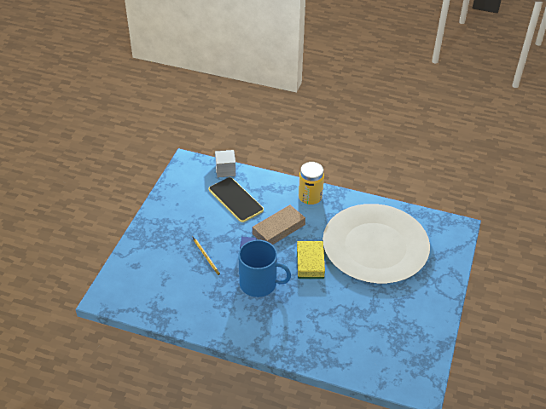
Are the camera and the box at column 279, row 225 separated by more than 420 cm? Write 1 for yes and 0 for no.
=> 0
Find which of the plate at column 376, row 243 and pixel column 195, row 45 lies farther from the camera.
=> pixel column 195, row 45
farther from camera: pixel column 338, row 312 than pixel column 220, row 394? Write 1 for yes and 0 for no.
=> 0
Please tell me the depth of the jar at column 310, row 183 as seen from the camera. I need it in centimeters.
=> 203 cm
Looking at this photo, is pixel column 450, row 341 or pixel column 413, row 197 farther from where the picture was taken?
=> pixel column 413, row 197
